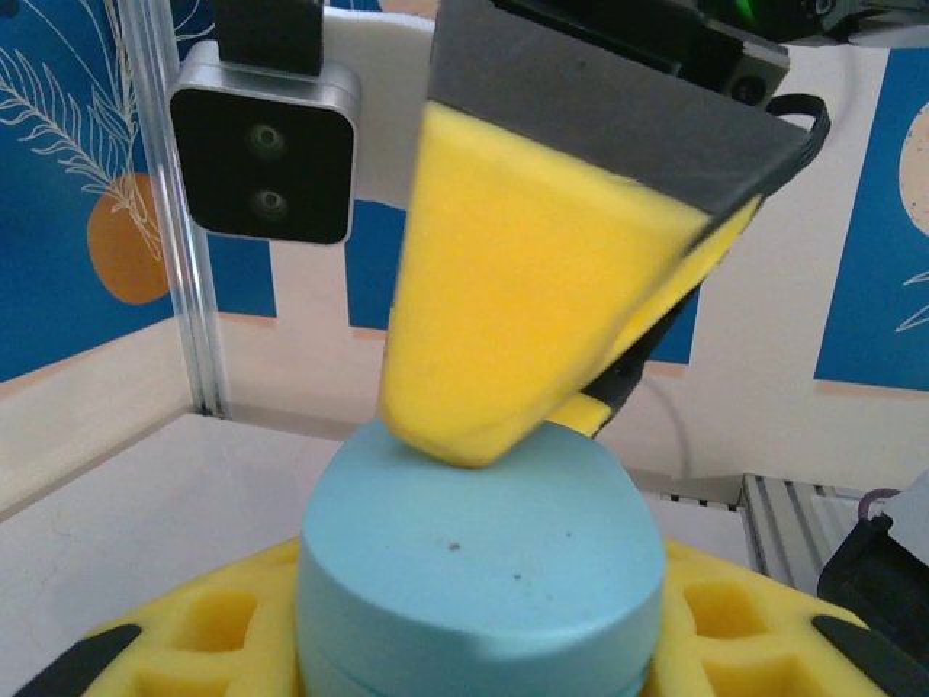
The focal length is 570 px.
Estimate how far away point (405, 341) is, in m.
0.065
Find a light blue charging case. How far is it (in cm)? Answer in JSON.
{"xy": [504, 580], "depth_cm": 5.3}
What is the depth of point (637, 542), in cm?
6.2
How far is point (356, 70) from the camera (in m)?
0.137
